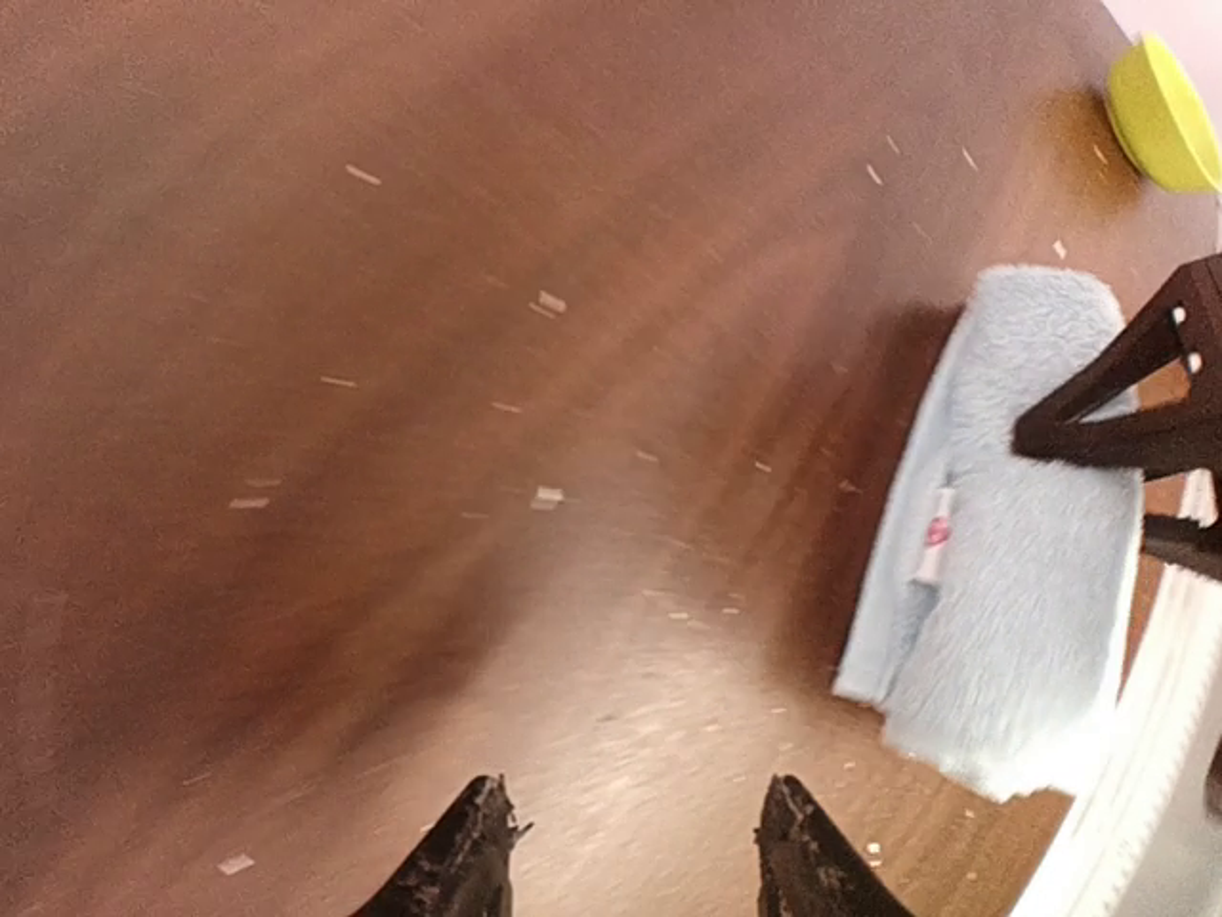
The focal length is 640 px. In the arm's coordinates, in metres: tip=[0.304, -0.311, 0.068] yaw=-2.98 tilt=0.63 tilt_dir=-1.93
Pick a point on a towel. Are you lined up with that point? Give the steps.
Towel: pixel (990, 660)
Where the gripper would land if lowered vertically: (551, 720)
Gap right in the image ≈ 0.097 m
Gap up in the image ≈ 0.013 m
Image right, in the arm's axes = (cos(yaw), sin(yaw)) = (cos(-2.98), sin(-2.98)) = (-0.987, -0.161)
Image up, in the arm's axes = (-sin(yaw), cos(yaw)) = (0.161, -0.987)
Move = gap right × image right + gap up × image up = 0.097 × (-0.987, -0.161) + 0.013 × (0.161, -0.987) = (-0.094, -0.028) m
Target = tip + move = (0.304, -0.311) + (-0.094, -0.028) = (0.210, -0.339) m
Distance to move = √((-0.094)² + (-0.028)²) = 0.098 m
Lined up (within 0.02 m)? 0.098 ≥ 0.02, so no
